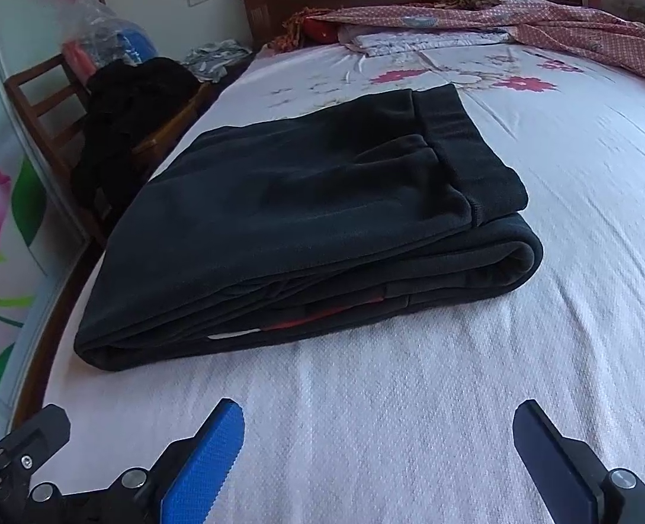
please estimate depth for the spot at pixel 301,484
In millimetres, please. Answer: It's about 146 mm away.
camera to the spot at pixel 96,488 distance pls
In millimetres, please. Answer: Maybe 162 mm.
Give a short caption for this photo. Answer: Folded black garment on a bed
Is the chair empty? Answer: No, there are things piled on the chair.
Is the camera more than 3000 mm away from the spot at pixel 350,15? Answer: no
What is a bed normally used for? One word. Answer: Sleeping
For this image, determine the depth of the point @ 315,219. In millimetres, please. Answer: The point @ 315,219 sits about 205 mm away.
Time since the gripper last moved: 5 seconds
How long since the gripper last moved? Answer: The gripper last moved 5 seconds ago.
